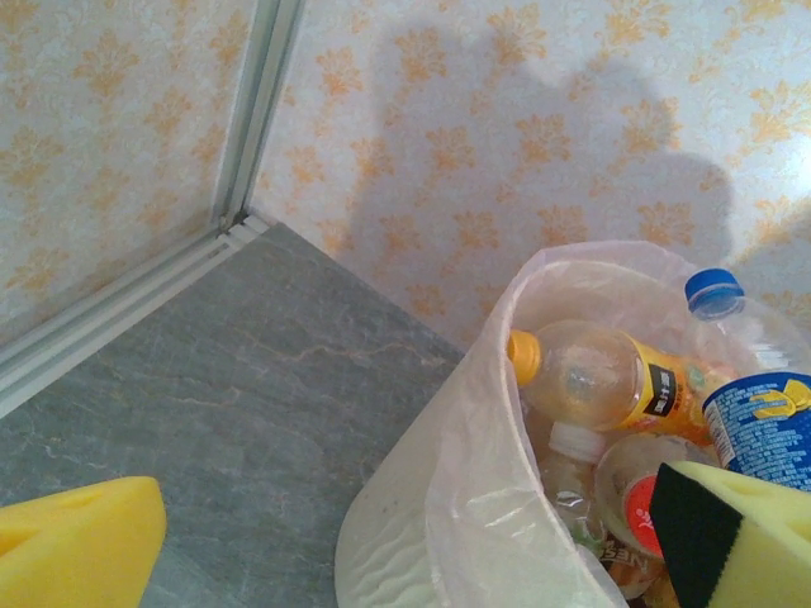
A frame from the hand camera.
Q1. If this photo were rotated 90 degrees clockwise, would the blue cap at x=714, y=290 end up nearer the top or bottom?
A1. bottom

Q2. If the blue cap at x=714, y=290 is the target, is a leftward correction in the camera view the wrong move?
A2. yes

